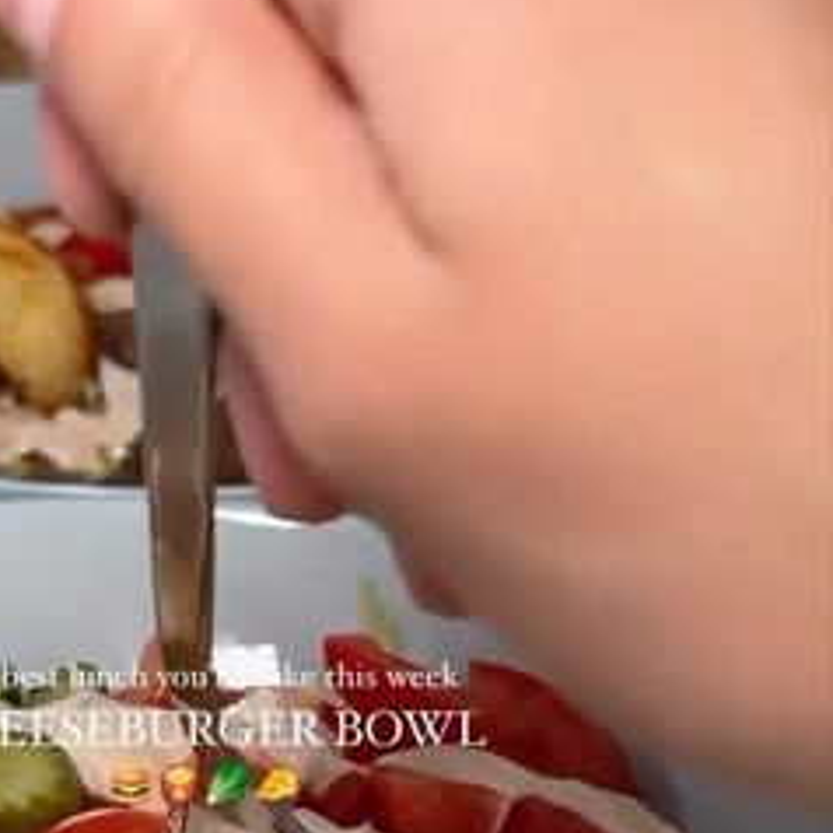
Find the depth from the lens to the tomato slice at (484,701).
61.8 cm

